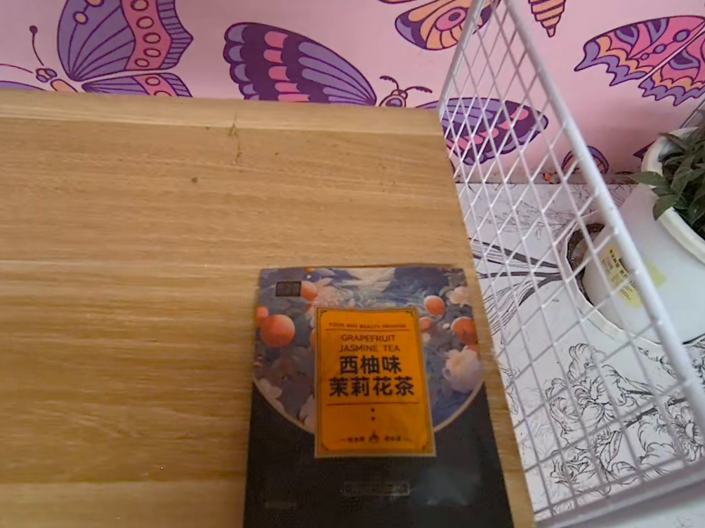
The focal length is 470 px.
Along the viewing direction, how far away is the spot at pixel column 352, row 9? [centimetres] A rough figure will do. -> Roughly 45 centimetres from the viewpoint.
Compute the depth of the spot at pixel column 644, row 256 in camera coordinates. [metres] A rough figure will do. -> About 0.44 metres from the camera.
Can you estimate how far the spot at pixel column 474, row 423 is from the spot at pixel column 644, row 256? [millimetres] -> Close to 363 millimetres.
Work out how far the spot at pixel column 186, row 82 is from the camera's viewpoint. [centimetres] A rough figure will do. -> The spot at pixel column 186, row 82 sits about 48 centimetres away.
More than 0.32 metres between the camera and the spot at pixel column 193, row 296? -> no
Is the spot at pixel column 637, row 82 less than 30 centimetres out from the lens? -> no
